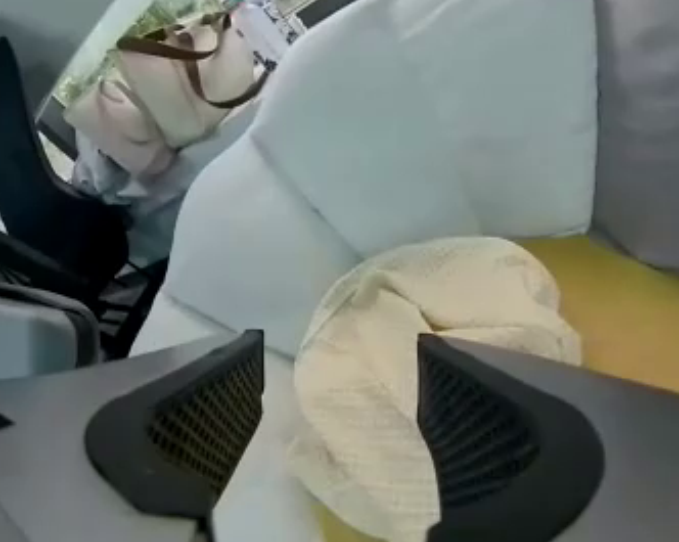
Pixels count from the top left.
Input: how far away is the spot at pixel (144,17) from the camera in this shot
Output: Approximately 28.2 in.
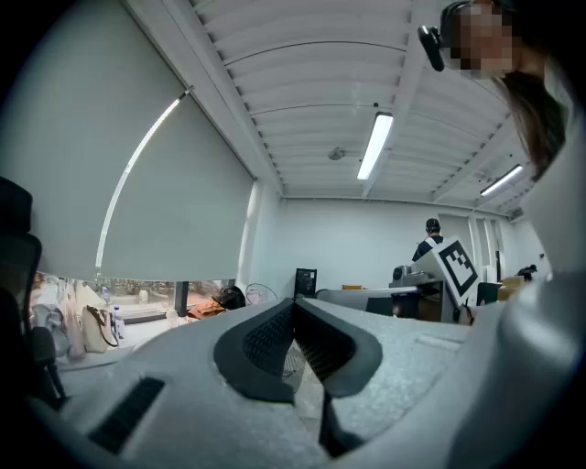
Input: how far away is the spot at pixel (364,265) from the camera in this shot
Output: Approximately 105.5 in.
